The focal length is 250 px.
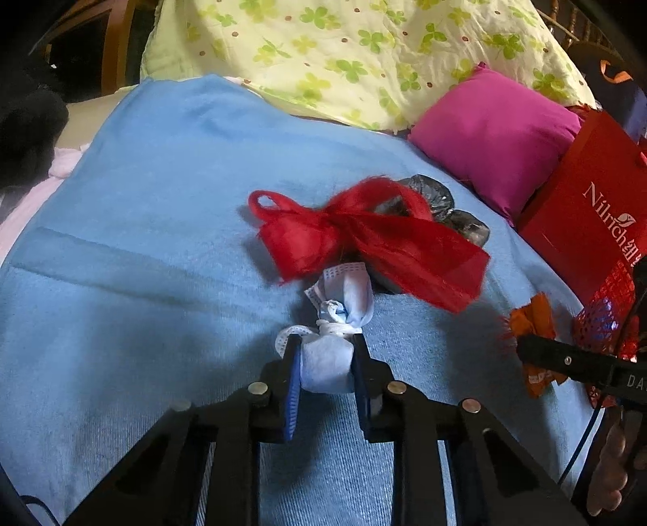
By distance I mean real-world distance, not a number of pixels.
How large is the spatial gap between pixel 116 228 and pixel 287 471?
213 mm

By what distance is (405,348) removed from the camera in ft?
0.490

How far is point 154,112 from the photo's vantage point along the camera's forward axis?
26.6 cm

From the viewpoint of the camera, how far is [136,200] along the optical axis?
17.7cm

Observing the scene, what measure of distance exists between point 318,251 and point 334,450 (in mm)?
115

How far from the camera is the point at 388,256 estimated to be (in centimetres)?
12.7

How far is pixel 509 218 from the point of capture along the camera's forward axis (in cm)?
36.5

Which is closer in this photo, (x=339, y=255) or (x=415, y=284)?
(x=415, y=284)

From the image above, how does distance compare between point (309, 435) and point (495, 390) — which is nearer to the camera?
point (309, 435)

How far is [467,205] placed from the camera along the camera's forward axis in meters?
0.338

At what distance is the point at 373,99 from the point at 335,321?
0.748m

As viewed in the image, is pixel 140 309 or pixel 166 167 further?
pixel 166 167

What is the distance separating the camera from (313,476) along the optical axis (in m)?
0.091

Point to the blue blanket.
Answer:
[142, 227]

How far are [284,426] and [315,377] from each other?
4.0 centimetres

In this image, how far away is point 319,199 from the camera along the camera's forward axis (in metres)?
0.235

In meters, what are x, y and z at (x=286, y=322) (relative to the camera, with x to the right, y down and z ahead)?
(-0.022, 0.027, 0.148)

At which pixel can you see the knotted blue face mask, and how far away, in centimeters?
(338, 324), 12.7 centimeters

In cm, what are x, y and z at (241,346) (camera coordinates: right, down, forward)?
(-4.5, 3.8, 12.9)
